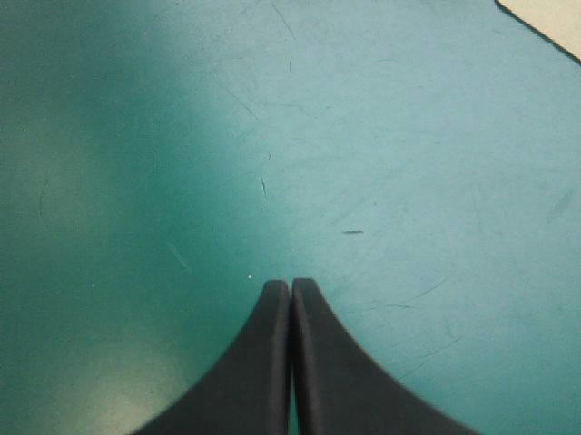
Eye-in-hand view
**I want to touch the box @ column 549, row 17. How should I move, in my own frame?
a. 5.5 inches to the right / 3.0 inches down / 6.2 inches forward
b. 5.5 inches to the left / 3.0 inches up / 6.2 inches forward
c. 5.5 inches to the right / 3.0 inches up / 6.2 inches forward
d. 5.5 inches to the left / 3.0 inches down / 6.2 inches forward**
c

